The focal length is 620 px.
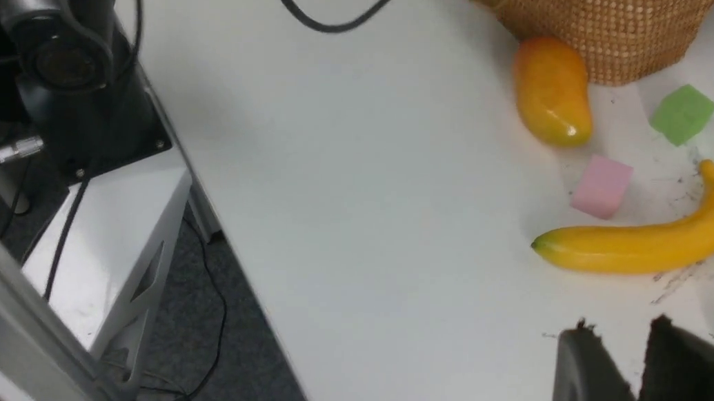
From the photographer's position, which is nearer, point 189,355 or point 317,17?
point 317,17

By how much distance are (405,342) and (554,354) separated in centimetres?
11.1

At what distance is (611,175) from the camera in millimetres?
511

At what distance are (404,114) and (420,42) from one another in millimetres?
106

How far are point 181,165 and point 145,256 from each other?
0.293ft

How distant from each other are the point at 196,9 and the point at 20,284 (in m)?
0.519

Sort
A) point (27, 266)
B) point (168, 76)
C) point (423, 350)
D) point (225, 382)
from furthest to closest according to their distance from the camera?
point (225, 382), point (168, 76), point (27, 266), point (423, 350)

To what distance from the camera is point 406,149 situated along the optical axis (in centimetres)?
58.2

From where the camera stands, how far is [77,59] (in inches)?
18.50

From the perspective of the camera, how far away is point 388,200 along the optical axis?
54.8 centimetres

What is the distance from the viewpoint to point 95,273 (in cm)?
55.8

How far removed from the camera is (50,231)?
55.9cm

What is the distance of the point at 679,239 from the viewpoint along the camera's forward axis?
1.571 ft

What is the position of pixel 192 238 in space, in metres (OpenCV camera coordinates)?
(-0.368, 0.086, 1.410)

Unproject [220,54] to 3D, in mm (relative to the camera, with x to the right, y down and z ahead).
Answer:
(-142, -152, 666)

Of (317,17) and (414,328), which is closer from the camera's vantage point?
(414,328)

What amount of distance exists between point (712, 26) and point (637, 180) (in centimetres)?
24.6

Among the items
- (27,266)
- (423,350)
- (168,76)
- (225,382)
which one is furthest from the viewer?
(225,382)

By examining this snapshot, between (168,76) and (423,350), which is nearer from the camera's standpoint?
(423,350)

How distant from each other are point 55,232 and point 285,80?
25.6 cm

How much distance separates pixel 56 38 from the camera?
1.486 feet

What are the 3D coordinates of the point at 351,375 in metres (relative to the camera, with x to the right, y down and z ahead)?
(-0.004, 0.129, 0.456)

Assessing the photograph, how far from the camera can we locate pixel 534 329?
473 millimetres
